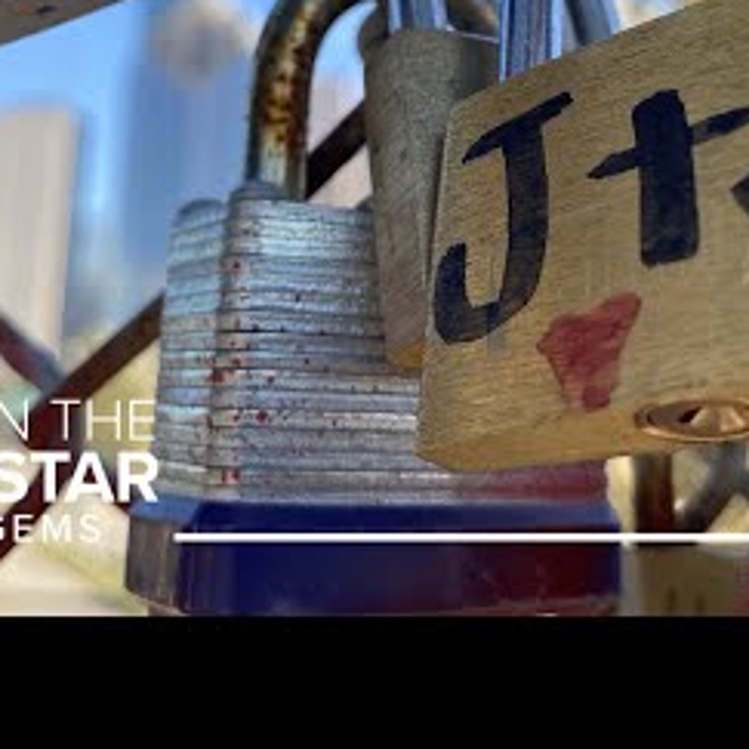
Q: Measure how far the spot at pixel (x=571, y=377) and the silver padlock at (x=319, y=402) are from each other.
1) 0.8 inches 2) 0.4 inches 3) 1.6 inches
A: 3)
Q: depth from camera for the silver padlock at (x=319, y=402)
1) 4.5 inches 2) 7.2 inches
A: 2)
Q: How far back from the lens is the spot at pixel (x=571, y=377)?
1) 3.6 inches 2) 5.8 inches 3) 2.2 inches 4) 1.3 inches
A: 2)
Q: How far back from the lens is the spot at pixel (x=288, y=473)?
1) 7.1 inches 2) 4.0 inches
A: 1)
Q: Based on this photo, what's the distance between the spot at pixel (x=232, y=322) and the spot at pixel (x=84, y=522)?
1) 1.2 inches 2) 0.1 inches 3) 0.3 inches 4) 0.6 inches
A: 1)
